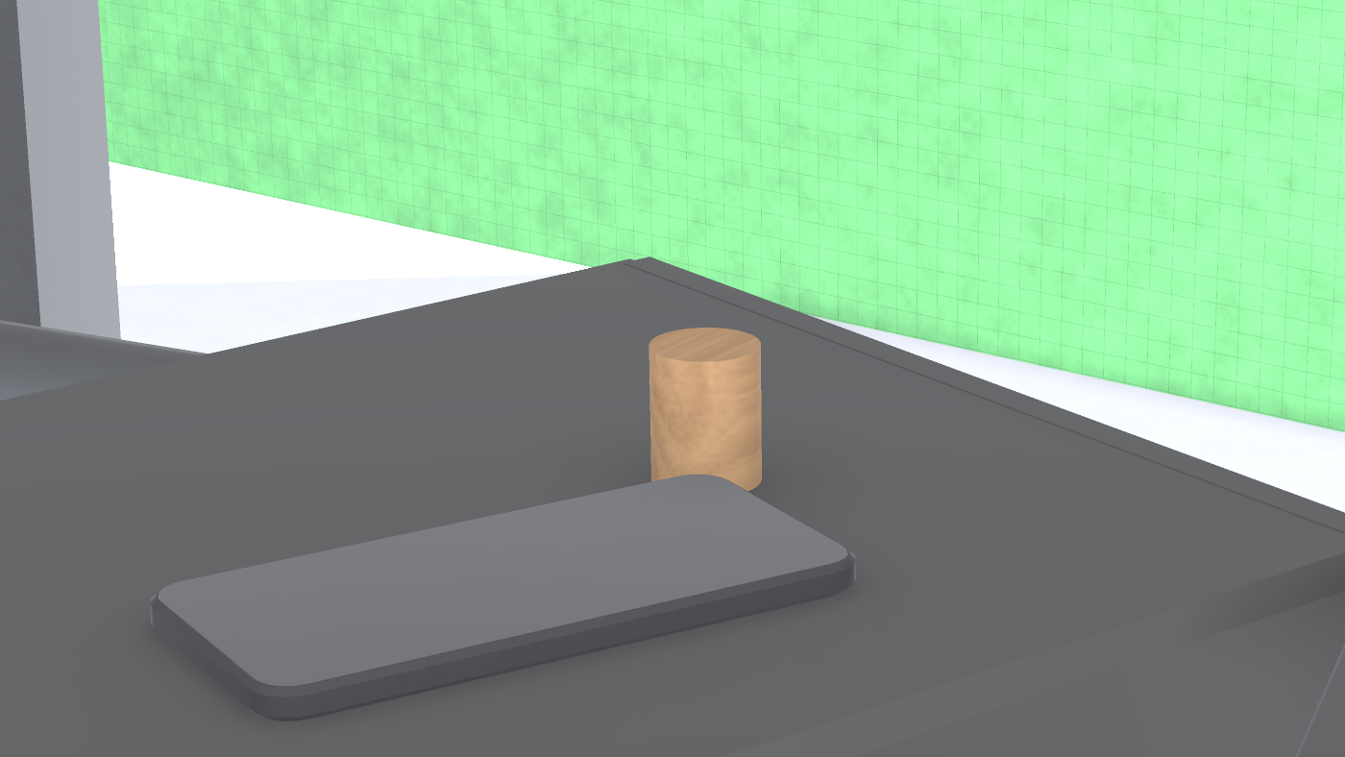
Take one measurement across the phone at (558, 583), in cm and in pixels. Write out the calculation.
True span ≈ 15.8 cm
Endpoints: (193, 660), (815, 529)
Span in pixels = √((815 − 193)² + (660 − 529)²) = 636 px
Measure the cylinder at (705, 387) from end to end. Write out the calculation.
True span ≈ 3.9 cm
Endpoints: (705, 328), (705, 474)
Span in pixels = 474 − 328 = 146 px
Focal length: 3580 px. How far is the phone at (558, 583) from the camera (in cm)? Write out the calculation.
Distance from the camera = focal length × true span / span in pixels = 3580 × 15.8 / 636 = 88.9 cm
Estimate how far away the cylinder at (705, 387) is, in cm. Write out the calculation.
Distance from the camera = focal length × true span / span in pixels = 3580 × 3.9 / 146 = 95.6 cm
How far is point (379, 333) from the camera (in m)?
1.056
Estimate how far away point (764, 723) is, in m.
0.784
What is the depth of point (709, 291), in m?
1.089
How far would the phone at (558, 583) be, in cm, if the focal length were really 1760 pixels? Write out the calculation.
Distance from the camera = focal length × true span / span in pixels = 1760 × 15.8 / 636 = 43.7 cm
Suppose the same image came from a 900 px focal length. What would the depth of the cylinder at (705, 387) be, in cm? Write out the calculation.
Distance from the camera = focal length × true span / span in pixels = 900 × 3.9 / 146 = 24.0 cm
